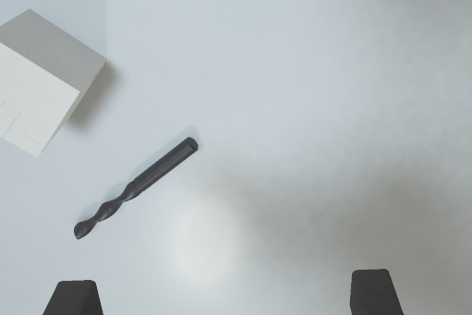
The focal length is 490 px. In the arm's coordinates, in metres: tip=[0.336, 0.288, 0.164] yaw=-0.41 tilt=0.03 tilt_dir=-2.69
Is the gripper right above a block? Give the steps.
Block: at (33, 79)
Going straight down, the gripper lands at: (242, 116)
Gap right in the picture ≈ -0.068 m
Gap up in the picture ≈ 0.031 m
Picture right, in the arm's axes = (cos(yaw), sin(yaw)) = (cos(-0.41), sin(-0.41)) = (0.917, -0.399)
Picture up, in the arm's axes = (-sin(yaw), cos(yaw)) = (0.399, 0.917)
Move = gap right · picture right + gap up · picture up = -0.068 · (0.917, -0.399) + 0.031 · (0.399, 0.917) = (-0.050, 0.056) m
Target = tip + move = (0.336, 0.288) + (-0.050, 0.056) = (0.286, 0.344) m
Distance to move = √((-0.050)² + 0.056²) = 0.075 m
Lined up (within 0.02 m)? 0.075 ≥ 0.02, so no
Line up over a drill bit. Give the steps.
Drill bit: at (139, 185)
Going straight down, the gripper lands at: (242, 116)
Gap right in the picture ≈ -0.046 m
Gap up in the picture ≈ -0.030 m
Picture right, in the arm's axes = (cos(yaw), sin(yaw)) = (cos(-0.41), sin(-0.41)) = (0.917, -0.399)
Picture up, in the arm's axes = (-sin(yaw), cos(yaw)) = (0.399, 0.917)
Move = gap right · picture right + gap up · picture up = -0.046 · (0.917, -0.399) + (-0.030) · (0.399, 0.917) = (-0.054, -0.009) m
Target = tip + move = (0.336, 0.288) + (-0.054, -0.009) = (0.282, 0.279) m
Distance to move = √((-0.054)² + (-0.009)²) = 0.055 m
Already lined up (within 0.02 m)? 0.055 ≥ 0.02, so no
